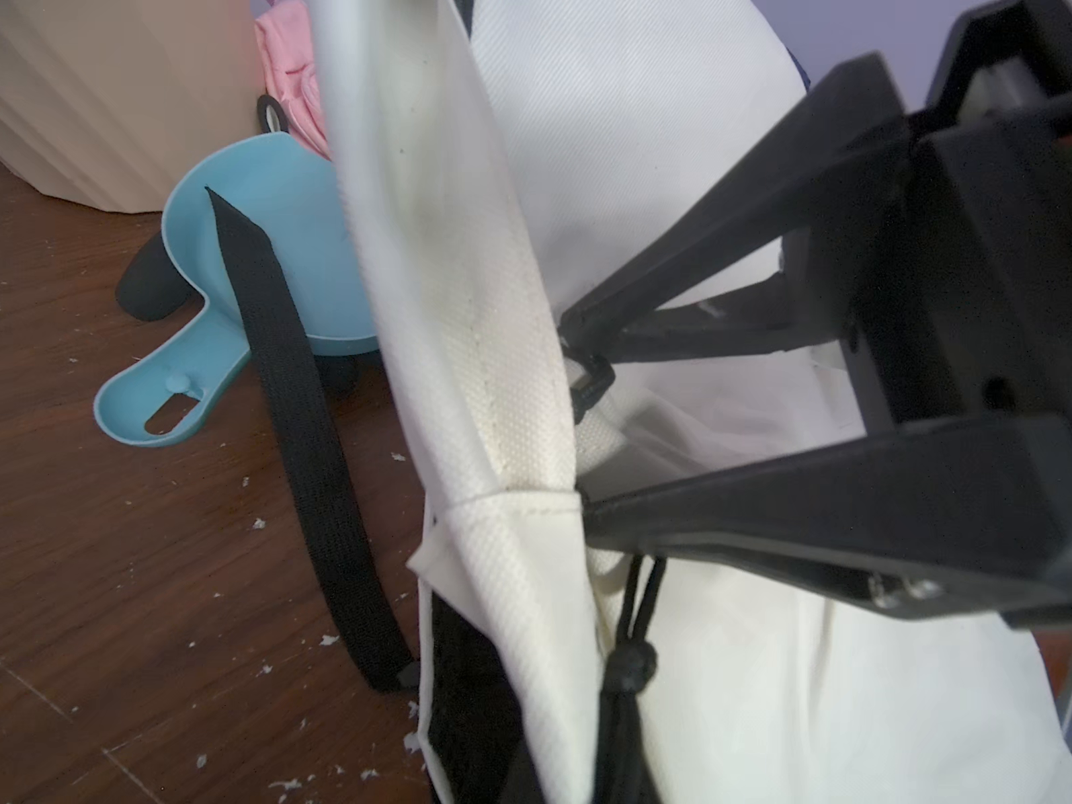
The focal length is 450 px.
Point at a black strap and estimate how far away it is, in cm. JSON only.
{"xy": [314, 463], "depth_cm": 22.1}
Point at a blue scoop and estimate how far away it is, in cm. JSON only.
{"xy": [274, 180], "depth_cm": 27.1}
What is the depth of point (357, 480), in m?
0.239
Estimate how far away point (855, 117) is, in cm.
8.6
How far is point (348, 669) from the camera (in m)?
0.198
